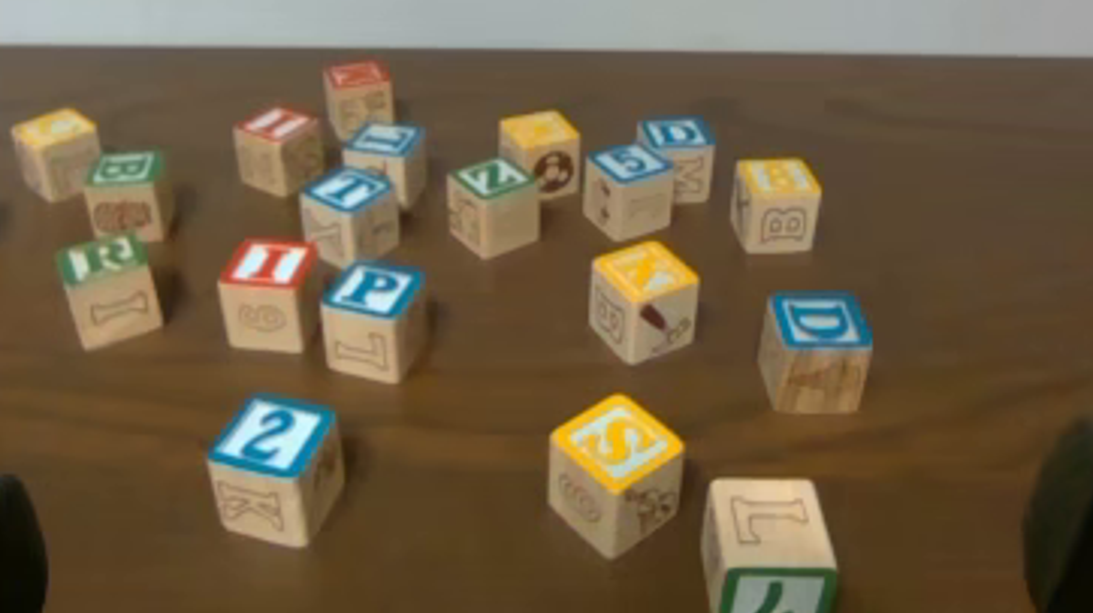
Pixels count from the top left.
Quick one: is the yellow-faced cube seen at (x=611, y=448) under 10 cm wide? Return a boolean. True
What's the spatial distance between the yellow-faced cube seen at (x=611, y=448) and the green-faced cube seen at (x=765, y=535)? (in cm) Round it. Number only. 5
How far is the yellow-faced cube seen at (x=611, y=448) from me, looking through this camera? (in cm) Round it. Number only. 28
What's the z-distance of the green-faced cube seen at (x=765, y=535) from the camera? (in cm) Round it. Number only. 26
